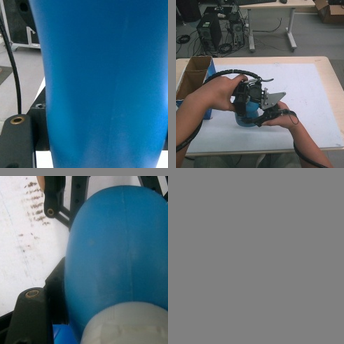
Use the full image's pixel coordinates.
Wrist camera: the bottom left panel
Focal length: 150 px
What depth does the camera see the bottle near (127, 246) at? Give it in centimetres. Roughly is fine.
7 cm
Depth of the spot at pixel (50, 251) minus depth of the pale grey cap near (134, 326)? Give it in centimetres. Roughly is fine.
25 cm
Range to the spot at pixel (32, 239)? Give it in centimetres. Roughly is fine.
30 cm
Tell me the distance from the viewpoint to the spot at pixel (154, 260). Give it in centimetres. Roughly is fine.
6 cm
